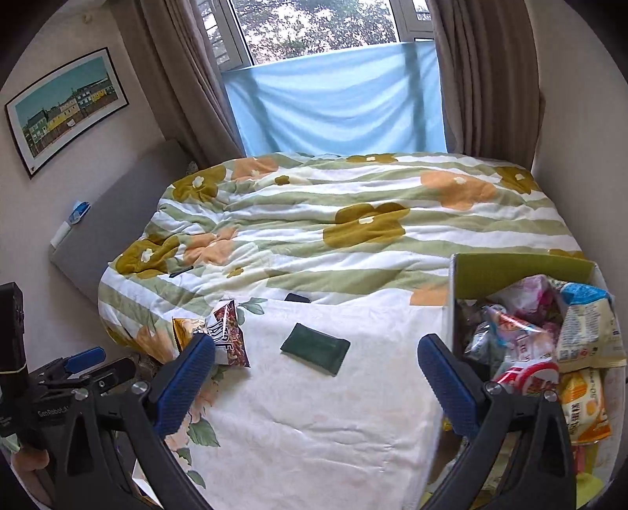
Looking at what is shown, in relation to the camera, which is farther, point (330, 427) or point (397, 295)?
point (397, 295)

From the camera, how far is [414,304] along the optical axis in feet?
1.700

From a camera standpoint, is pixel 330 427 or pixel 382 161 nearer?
pixel 330 427

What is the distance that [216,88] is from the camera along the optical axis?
0.975 metres

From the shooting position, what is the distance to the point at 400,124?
110.7 centimetres

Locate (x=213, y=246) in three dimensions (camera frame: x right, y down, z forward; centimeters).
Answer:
(-40.5, -8.5, 90.1)

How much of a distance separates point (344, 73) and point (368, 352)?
4.323 feet

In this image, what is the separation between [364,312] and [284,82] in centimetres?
132.8

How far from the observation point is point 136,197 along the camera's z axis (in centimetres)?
97.3

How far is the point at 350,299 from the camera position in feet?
1.915

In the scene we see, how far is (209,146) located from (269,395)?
1413 mm

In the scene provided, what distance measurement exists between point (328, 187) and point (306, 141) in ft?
1.993

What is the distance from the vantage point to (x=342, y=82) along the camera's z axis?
100.2 cm

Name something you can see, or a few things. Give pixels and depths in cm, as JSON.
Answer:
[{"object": "yellow-green cardboard box", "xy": [522, 271], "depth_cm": 21.9}]

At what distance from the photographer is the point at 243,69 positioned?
3.246 feet

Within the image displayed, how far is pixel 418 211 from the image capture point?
2.359ft

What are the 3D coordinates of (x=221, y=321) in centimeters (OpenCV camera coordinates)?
(-14.8, 8.4, 35.7)

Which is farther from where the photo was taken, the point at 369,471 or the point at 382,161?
the point at 382,161
